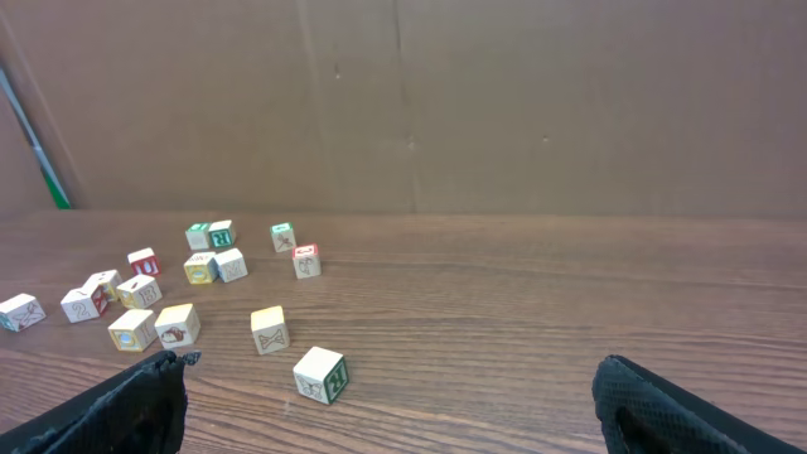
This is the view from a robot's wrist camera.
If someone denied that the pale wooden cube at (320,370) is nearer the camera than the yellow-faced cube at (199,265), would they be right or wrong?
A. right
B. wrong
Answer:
B.
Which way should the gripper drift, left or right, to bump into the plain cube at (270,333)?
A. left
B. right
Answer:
A.
